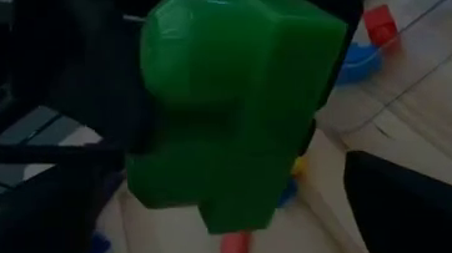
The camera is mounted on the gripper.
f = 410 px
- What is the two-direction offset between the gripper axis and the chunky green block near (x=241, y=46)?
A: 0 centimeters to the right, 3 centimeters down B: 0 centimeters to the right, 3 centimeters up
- B
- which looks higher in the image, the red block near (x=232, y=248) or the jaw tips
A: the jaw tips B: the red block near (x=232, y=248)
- A
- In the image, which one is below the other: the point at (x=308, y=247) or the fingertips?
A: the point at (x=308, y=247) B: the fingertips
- A
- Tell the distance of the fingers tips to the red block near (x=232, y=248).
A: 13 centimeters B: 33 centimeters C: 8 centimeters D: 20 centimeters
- B
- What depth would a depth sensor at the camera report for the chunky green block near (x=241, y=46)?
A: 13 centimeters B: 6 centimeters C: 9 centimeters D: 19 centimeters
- C
